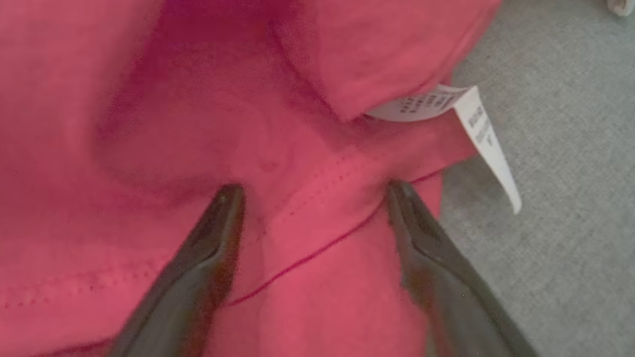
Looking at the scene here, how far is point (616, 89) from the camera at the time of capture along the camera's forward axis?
0.550 ft

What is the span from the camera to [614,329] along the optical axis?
11.7cm

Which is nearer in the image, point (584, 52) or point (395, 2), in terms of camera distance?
point (395, 2)

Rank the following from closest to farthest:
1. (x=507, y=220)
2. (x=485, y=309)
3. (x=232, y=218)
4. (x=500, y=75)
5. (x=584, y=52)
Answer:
1. (x=485, y=309)
2. (x=232, y=218)
3. (x=507, y=220)
4. (x=500, y=75)
5. (x=584, y=52)

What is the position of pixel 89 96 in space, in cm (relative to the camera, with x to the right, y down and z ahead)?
(-4.9, -1.8, 7.8)

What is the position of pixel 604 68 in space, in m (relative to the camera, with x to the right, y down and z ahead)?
(0.137, -0.052, 0.173)

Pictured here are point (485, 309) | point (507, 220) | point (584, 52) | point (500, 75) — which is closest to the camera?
point (485, 309)

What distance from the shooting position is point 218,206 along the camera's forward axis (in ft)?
0.305

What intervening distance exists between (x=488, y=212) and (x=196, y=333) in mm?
95

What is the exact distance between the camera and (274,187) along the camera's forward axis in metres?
0.105

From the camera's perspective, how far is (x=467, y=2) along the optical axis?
0.323ft

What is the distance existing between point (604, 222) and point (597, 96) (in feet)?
0.208

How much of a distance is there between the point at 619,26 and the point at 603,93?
61 mm

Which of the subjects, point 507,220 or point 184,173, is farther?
point 507,220

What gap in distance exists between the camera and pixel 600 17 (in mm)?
192

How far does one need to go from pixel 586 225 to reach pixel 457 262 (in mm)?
84

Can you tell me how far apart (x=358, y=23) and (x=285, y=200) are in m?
0.051

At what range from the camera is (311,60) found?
104 millimetres

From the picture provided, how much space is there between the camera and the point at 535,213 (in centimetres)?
12.7

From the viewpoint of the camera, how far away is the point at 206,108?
0.105 m

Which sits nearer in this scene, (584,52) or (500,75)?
(500,75)

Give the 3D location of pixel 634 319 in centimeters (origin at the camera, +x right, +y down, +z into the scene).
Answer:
(10.4, 4.6, 12.1)
